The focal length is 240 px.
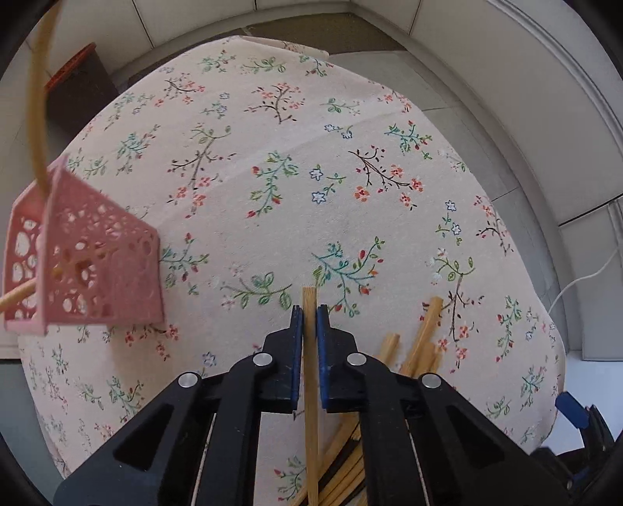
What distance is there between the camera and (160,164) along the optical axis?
16.1cm

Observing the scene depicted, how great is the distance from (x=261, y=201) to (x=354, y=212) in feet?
0.20

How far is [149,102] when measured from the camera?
167 mm

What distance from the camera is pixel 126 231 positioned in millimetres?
113

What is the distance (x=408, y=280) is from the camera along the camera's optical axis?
0.482ft

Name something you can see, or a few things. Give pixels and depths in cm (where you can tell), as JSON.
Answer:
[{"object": "floral tablecloth", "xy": [272, 155], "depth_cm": 16.4}, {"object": "single bamboo chopstick", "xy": [310, 373], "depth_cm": 12.1}, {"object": "pink perforated holder", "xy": [90, 265]}]

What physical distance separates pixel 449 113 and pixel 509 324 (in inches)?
25.11

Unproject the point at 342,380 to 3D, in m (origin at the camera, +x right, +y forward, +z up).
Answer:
(0.011, 0.073, -0.043)

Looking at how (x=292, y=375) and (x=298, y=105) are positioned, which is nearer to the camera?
(x=292, y=375)

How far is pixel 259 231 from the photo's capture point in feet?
0.50

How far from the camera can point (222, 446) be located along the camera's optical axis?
4.1 cm

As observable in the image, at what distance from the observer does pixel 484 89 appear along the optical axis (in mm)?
398

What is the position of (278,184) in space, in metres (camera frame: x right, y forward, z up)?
(-0.022, 0.159, 0.048)

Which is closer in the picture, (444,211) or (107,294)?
(107,294)

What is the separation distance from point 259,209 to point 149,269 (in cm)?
8.6

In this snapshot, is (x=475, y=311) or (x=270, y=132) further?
(x=270, y=132)

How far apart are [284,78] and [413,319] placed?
234 mm

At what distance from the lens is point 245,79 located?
181mm
